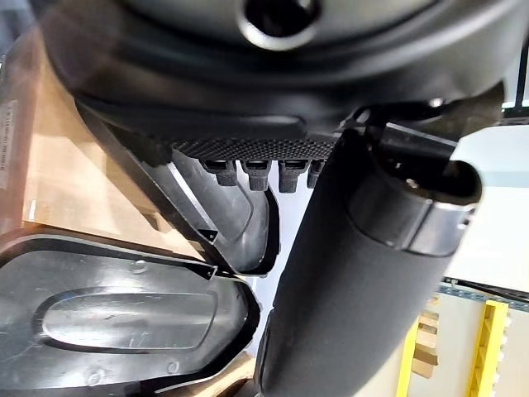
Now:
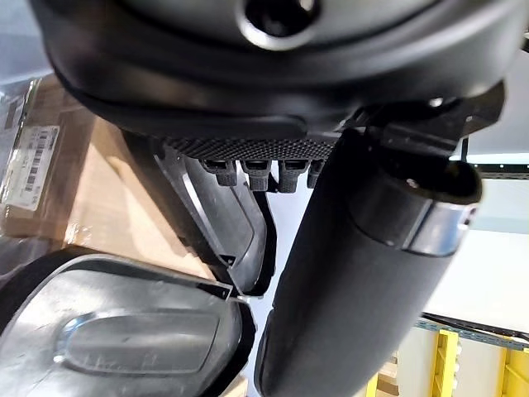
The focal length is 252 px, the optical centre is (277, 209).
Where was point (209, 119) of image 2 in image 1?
on the gripper
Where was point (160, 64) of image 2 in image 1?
on the gripper
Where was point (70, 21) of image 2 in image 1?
on the gripper
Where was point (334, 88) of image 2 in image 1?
on the gripper
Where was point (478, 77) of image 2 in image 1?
on the gripper
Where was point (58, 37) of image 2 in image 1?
on the gripper
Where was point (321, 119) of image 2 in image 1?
on the gripper
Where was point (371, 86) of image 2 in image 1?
on the gripper
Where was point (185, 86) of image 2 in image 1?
on the gripper
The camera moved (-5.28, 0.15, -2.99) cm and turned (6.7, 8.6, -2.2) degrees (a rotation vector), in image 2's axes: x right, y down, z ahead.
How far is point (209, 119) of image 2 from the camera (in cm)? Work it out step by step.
Same point in image 1: it moves with the camera, so can't triangulate
Depth ≈ 5.5 cm
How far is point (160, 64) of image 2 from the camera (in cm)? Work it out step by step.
Same point in image 1: it moves with the camera, so can't triangulate
Depth ≈ 4.5 cm
